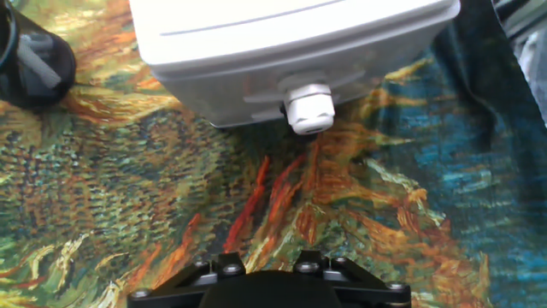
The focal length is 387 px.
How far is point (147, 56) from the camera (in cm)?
20.0
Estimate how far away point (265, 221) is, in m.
0.388
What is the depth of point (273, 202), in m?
0.390
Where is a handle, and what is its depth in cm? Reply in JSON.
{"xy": [309, 111], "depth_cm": 22.5}
